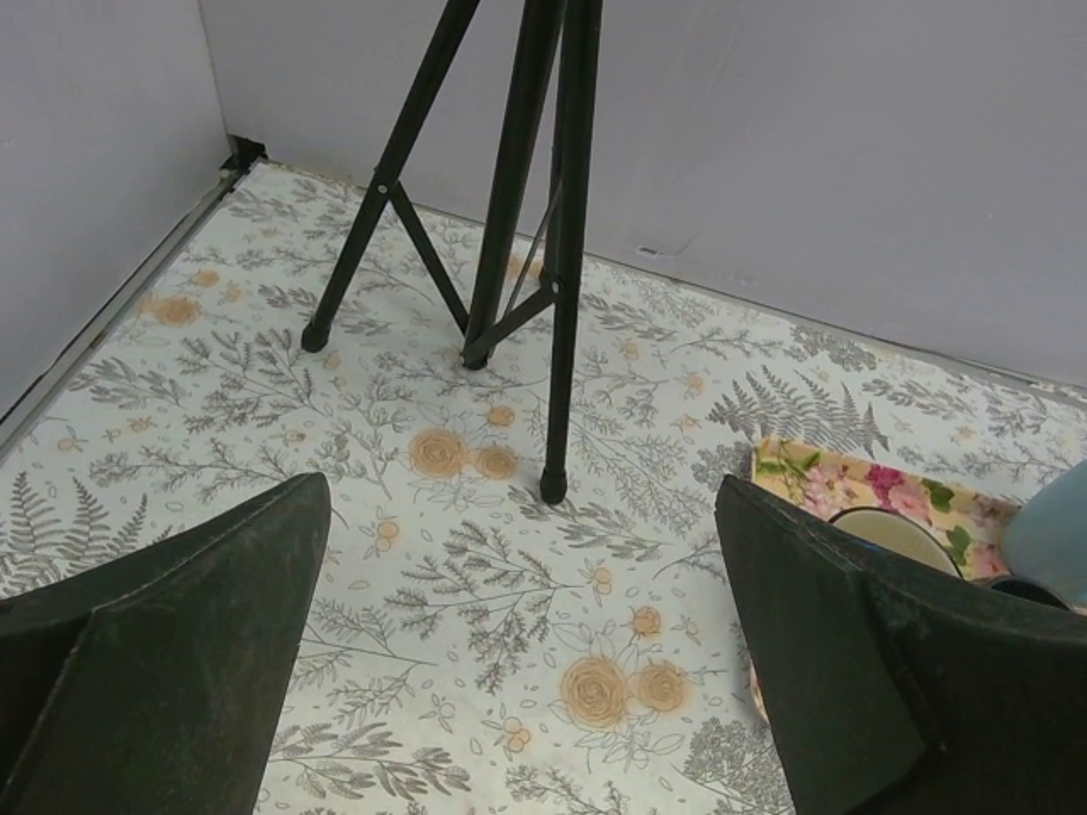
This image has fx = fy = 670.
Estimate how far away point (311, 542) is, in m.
0.139
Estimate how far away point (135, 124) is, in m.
0.499
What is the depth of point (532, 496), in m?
0.450
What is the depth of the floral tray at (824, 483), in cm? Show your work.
Physical span ≈ 19.7 cm
Opposite edges: (753, 462), (1000, 544)
Apparent span = sqrt((1000 - 753)^2 + (544 - 462)^2) = 260 px
Depth = focal length * physical span / apparent span = 670 * 19.7 / 260 = 50.8 cm
